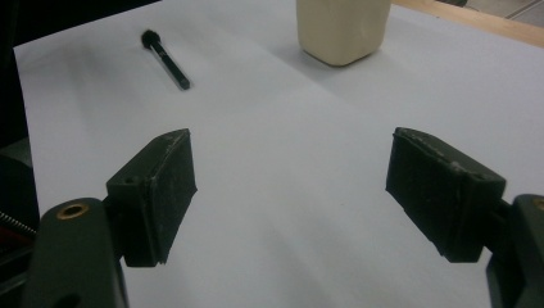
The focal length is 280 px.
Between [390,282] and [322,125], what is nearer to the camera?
[390,282]

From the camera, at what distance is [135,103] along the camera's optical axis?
0.312 meters

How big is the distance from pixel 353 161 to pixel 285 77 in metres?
0.138

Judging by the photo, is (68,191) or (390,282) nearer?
(390,282)

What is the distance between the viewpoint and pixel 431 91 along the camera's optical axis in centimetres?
27.1

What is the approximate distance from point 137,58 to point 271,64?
0.629 feet

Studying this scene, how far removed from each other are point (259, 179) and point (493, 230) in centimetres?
16.5

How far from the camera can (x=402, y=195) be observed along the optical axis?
3.82 inches

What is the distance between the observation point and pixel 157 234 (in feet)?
0.241

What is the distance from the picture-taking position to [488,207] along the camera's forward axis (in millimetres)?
72

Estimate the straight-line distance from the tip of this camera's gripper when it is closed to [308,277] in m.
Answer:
0.089

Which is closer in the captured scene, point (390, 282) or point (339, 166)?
point (390, 282)

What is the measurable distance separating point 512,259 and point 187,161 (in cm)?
9.4

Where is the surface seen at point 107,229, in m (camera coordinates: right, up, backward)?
(-0.037, -0.017, -0.062)

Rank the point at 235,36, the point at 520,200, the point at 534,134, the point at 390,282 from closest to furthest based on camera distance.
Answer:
the point at 520,200, the point at 390,282, the point at 534,134, the point at 235,36

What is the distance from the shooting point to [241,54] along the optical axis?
0.360 m

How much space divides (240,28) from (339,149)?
0.902 feet

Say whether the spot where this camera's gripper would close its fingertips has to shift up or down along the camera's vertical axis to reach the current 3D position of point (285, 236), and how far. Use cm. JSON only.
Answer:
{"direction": "down", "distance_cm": 4.9}

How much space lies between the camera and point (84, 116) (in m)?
0.306

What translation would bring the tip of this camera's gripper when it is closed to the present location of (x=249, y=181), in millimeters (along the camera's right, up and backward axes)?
(-26, -16, -110)

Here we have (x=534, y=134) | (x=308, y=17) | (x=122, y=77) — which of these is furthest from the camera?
(x=122, y=77)

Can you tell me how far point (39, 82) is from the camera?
0.369 meters

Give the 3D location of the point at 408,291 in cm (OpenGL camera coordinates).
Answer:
(7.7, -7.8, -15.6)

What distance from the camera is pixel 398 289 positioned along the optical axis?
158mm

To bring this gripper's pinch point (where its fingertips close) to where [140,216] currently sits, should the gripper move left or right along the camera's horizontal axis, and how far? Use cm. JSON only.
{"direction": "left", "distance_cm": 4.2}

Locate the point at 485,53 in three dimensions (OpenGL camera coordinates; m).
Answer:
(0.237, 0.111, -0.306)

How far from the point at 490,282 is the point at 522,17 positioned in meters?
2.419
